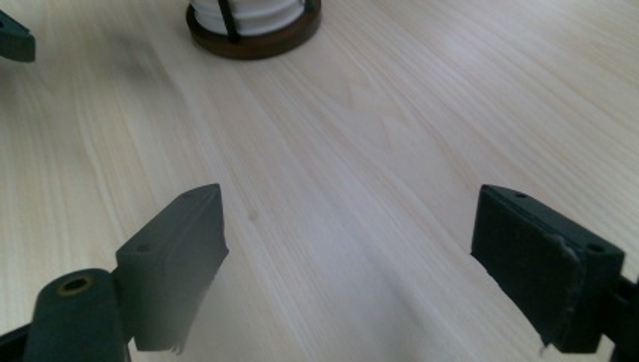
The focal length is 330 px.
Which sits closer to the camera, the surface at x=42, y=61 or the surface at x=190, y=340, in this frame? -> the surface at x=190, y=340
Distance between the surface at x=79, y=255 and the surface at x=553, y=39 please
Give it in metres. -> approx. 0.337 meters
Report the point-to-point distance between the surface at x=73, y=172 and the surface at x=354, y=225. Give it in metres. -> approx. 0.170 meters
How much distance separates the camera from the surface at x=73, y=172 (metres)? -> approx. 0.195 meters
